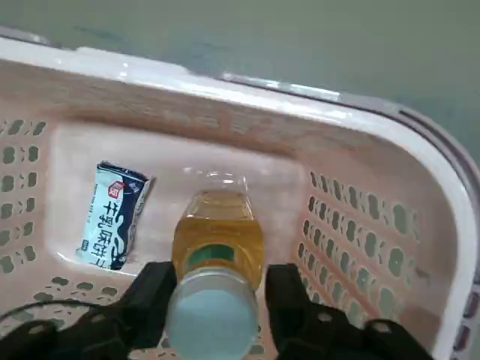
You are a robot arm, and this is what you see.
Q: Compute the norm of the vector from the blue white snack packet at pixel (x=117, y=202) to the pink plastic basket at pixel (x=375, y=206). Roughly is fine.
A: 202 mm.
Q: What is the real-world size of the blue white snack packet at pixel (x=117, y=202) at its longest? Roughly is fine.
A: 89 mm.
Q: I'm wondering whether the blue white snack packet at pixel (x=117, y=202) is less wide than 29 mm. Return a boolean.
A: False
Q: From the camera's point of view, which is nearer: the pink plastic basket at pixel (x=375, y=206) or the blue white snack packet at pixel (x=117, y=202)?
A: The pink plastic basket.
